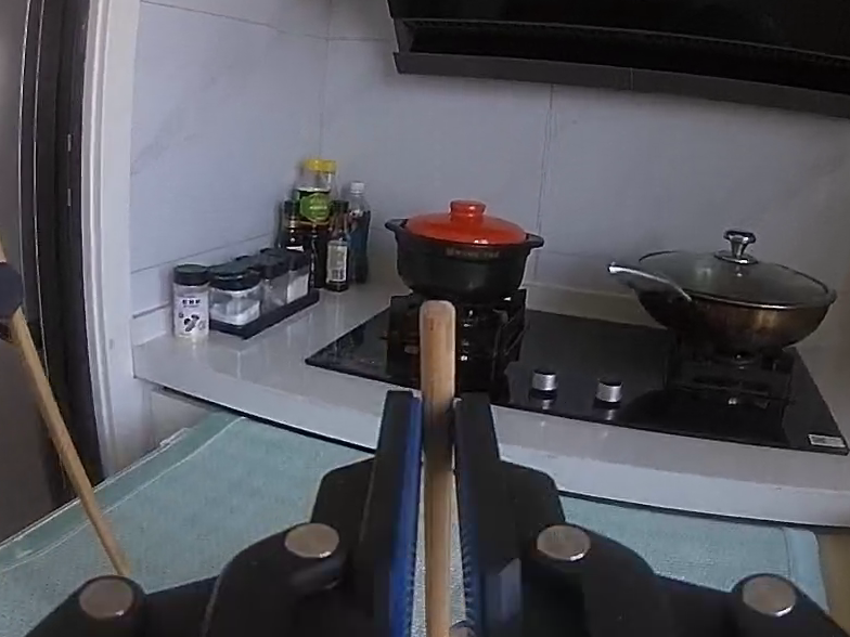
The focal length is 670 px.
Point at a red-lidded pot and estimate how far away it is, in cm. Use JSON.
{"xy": [458, 252], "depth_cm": 97.6}
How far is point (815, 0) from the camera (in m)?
0.886
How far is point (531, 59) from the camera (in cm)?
114.9
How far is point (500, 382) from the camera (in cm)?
88.9
